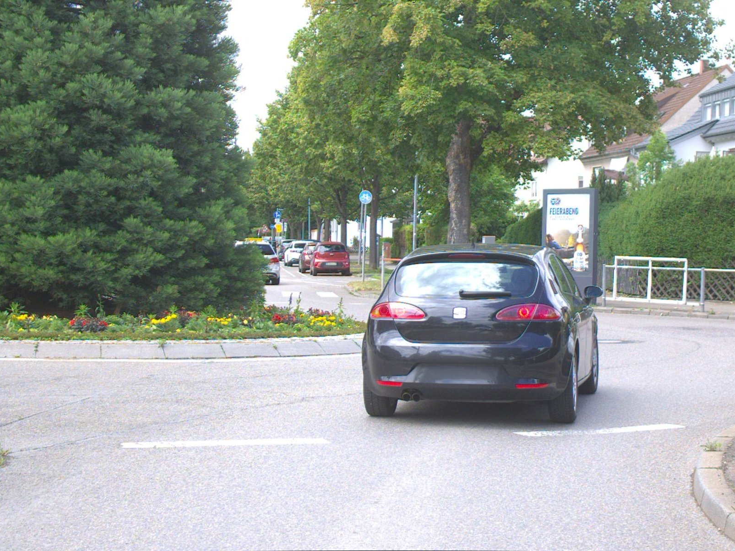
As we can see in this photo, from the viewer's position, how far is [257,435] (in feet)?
38.9

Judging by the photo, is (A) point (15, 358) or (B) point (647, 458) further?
(A) point (15, 358)

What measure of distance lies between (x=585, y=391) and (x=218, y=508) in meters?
4.24

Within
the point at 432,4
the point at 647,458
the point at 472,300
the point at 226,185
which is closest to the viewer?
the point at 647,458

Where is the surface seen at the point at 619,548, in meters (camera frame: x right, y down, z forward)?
(1.26, 1.36, 7.85)

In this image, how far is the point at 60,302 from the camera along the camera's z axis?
2355cm

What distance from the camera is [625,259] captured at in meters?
39.9

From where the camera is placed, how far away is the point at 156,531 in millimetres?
8189

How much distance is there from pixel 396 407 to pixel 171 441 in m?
2.06

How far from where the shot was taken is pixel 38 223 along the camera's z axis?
858 inches

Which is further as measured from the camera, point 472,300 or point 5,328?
point 5,328

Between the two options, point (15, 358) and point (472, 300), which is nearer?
point (472, 300)

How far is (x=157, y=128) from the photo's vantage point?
983 inches

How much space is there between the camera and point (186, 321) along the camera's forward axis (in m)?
21.1

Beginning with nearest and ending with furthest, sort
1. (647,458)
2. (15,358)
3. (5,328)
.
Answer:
1. (647,458)
2. (15,358)
3. (5,328)

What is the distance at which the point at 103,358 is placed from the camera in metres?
19.0

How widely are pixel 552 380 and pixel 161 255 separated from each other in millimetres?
11080

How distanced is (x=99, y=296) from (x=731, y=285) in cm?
1840

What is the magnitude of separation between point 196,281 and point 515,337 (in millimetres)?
11453

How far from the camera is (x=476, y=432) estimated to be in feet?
39.8

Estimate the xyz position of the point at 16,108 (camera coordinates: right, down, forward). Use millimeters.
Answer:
(-4996, -2365, 22437)

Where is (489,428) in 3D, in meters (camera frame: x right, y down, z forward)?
(0.97, 1.20, 12.43)

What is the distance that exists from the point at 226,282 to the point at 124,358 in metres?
4.03
